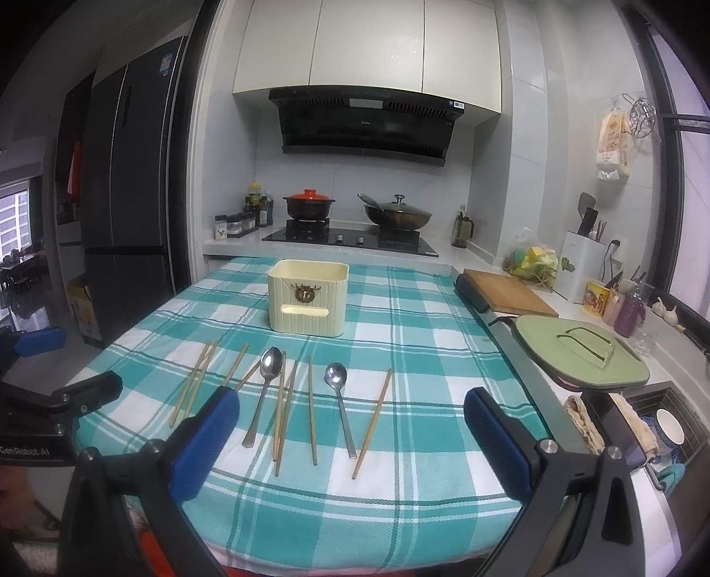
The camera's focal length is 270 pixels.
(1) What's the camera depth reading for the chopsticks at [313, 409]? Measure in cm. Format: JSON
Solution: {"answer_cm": 37.1}
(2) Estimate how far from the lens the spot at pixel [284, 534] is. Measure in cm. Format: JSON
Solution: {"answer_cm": 19.7}
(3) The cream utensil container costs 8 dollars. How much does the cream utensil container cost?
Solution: 8 dollars
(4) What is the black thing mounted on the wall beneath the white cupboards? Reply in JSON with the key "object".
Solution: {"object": "range hood"}
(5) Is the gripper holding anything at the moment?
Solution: No, the gripper's jaws are open and empty.
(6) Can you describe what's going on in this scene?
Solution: This is a kitchen where a table covered with a teal and white checked cloth holds loose chopsticks, two metal spoons and a cream-coloured container. Behind it, two pans with lids sit on a stove below a black range hood. A dark fridge stands to the left, and a counter with a chopping board and other kitchen items runs along the right.
